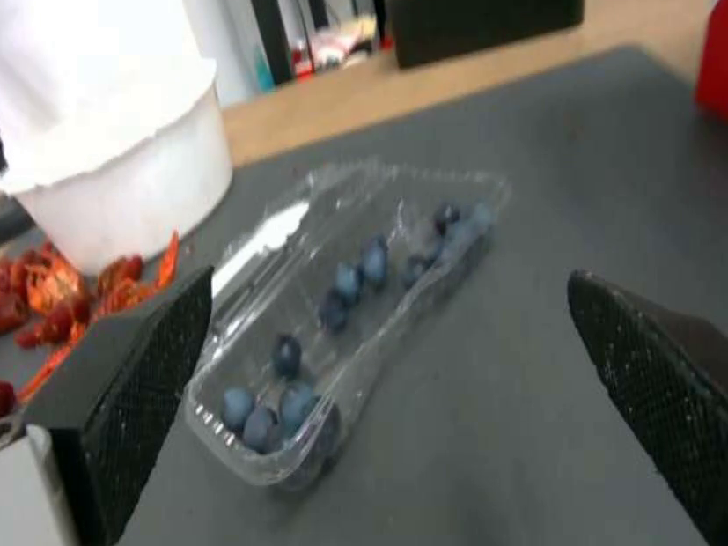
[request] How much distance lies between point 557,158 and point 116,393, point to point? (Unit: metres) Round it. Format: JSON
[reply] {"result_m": 0.33}
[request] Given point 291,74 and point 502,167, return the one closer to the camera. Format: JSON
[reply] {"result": "point 502,167"}
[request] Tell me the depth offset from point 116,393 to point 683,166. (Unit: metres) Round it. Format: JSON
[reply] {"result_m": 0.21}
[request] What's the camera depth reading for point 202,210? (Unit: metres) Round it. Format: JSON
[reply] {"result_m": 0.43}
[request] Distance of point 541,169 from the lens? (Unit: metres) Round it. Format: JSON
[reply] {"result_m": 0.33}
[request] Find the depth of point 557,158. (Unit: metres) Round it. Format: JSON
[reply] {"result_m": 0.33}
